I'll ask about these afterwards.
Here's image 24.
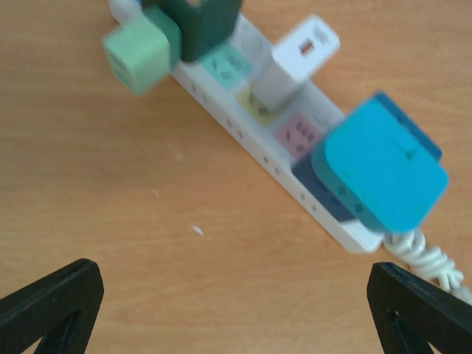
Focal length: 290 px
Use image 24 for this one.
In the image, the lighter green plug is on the left.
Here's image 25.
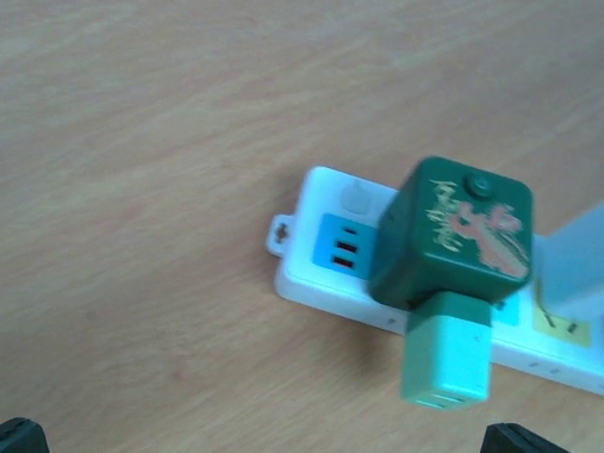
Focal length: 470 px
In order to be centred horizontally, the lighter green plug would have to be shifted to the left.
